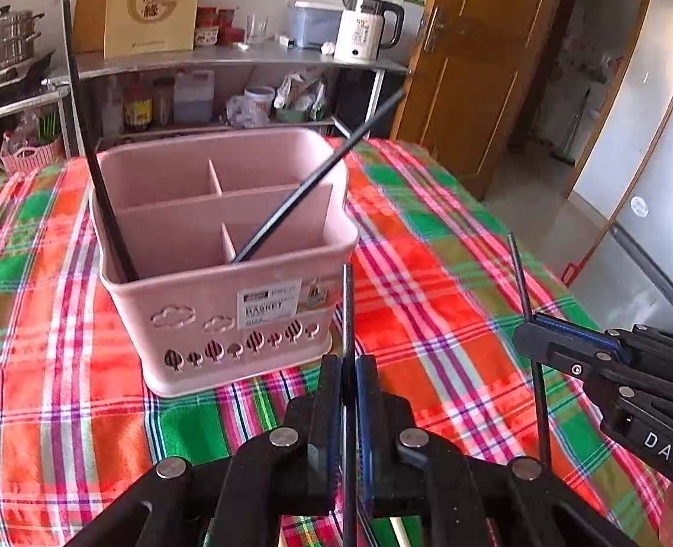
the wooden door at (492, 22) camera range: 44 in
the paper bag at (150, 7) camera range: 31 in
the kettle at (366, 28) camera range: 38 in
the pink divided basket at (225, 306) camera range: 8 in
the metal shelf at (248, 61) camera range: 36 in
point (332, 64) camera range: 40 in
